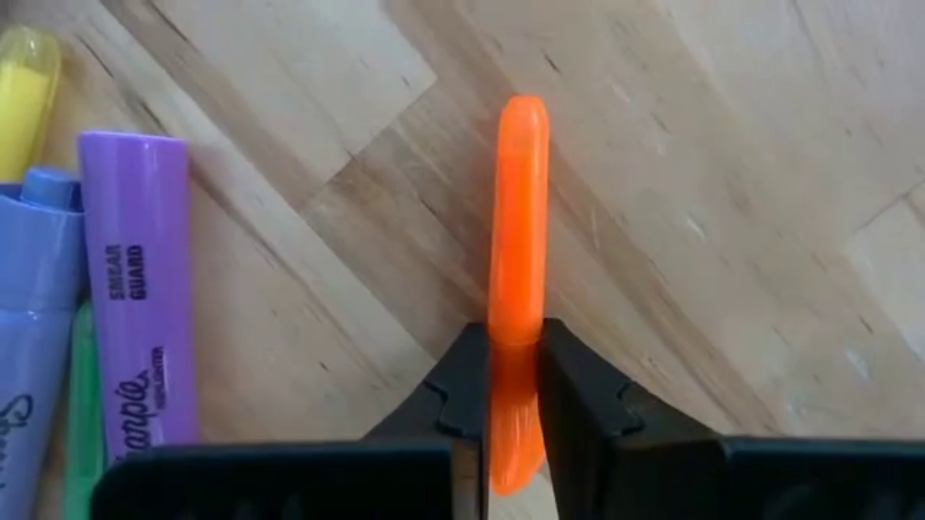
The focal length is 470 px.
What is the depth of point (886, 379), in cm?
10.0
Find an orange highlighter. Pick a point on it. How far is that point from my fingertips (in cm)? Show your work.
Where the fingertips would meet: pixel (516, 340), depth ≈ 10.9 cm
Orange highlighter: pixel (522, 182), depth ≈ 7.5 cm
Ahead = object depth − fingertip depth = 7.5 − 10.9 = -3.4 cm
Right of the fingertips ≈ -0.2 cm
Down from the fingertips ≈ -3.1 cm
Straight-line distance = √(ahead² + right² + down²) = √((-3.4)² + (-0.2)² + (-3.1)²) = 4.6 cm
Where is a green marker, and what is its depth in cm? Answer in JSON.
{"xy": [84, 413], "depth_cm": 9.1}
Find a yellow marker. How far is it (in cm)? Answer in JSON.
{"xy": [31, 51], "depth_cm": 8.6}
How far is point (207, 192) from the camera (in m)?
0.093
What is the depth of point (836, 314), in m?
0.097
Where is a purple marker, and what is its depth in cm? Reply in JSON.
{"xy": [133, 165], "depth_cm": 7.9}
